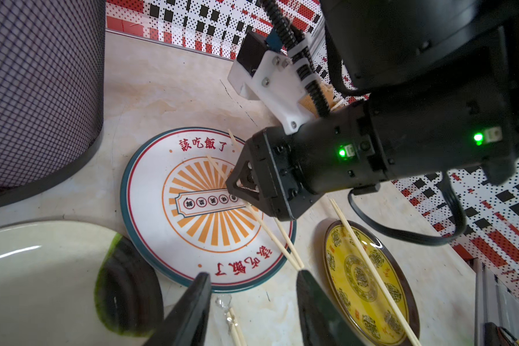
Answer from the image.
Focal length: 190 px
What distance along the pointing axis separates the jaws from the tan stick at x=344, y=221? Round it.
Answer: 17 cm
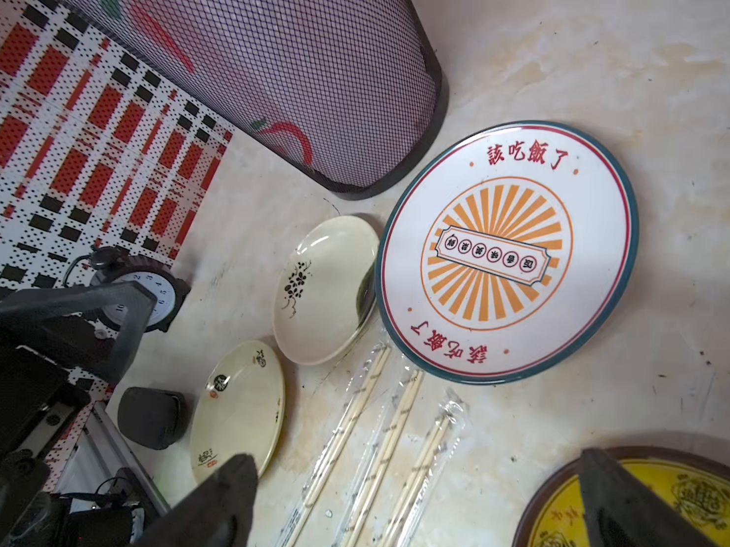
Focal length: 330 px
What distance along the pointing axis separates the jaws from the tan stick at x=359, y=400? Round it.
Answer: 16 cm
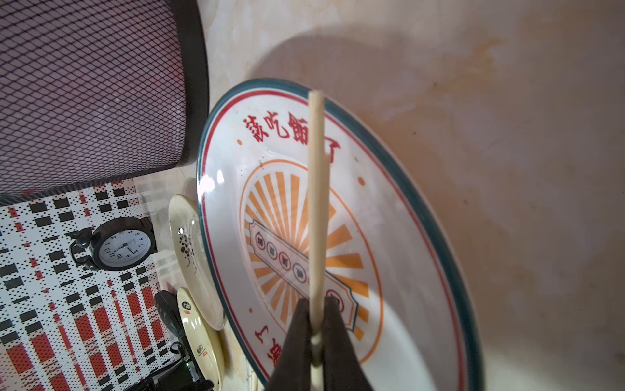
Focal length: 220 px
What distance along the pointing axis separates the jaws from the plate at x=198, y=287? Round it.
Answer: 15 cm
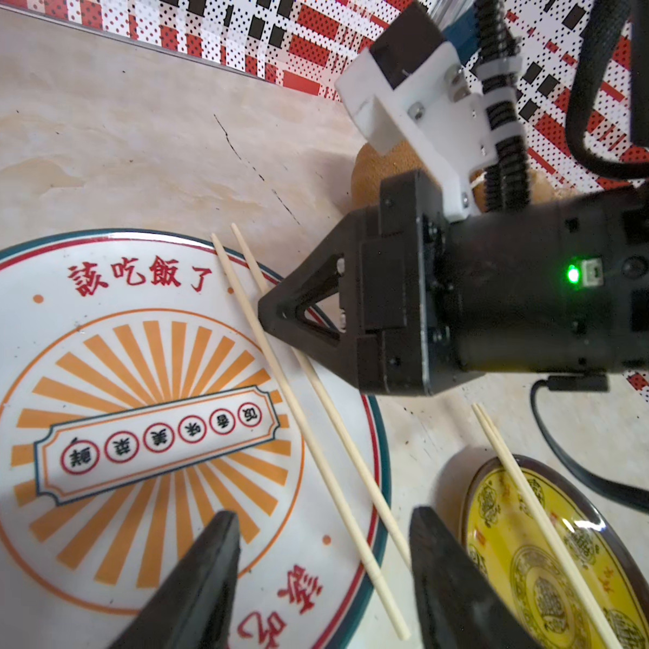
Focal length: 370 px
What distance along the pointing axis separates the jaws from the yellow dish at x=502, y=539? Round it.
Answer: 7 cm
